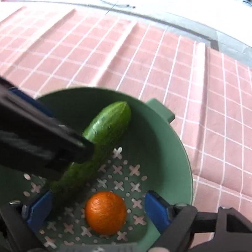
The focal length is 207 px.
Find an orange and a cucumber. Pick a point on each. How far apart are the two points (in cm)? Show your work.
Orange: at (105, 212), depth ~ 18.3 cm
Cucumber: at (102, 135), depth ~ 19.7 cm
Gap across the image ~ 7.1 cm
Depth gap = 19.7 - 18.3 = 1.4 cm
Distance = sqrt(gap across the image**2 + depth gap**2) = sqrt(7.1**2 + 1.4**2) = 7.2 cm
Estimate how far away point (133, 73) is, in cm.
33.4
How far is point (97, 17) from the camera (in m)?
0.430
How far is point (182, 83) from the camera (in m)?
0.328
